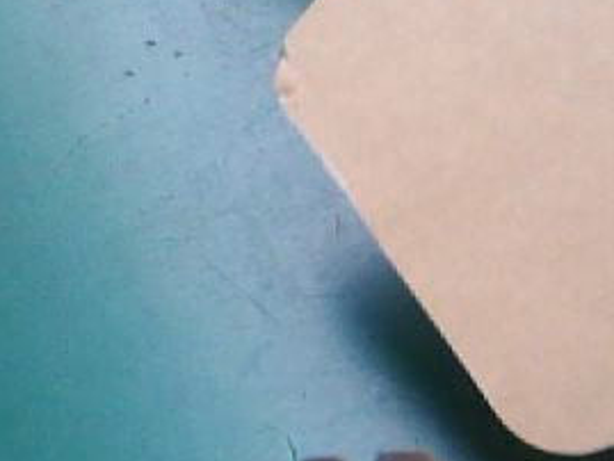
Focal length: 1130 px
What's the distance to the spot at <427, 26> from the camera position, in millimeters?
about 237 mm
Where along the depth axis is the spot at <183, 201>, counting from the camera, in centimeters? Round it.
about 33 cm
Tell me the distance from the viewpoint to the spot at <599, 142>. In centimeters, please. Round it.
about 22 cm
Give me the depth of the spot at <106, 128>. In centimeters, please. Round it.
about 35 cm
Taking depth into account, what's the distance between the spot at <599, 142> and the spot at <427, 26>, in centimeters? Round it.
about 4 cm
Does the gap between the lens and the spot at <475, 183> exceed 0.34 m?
no
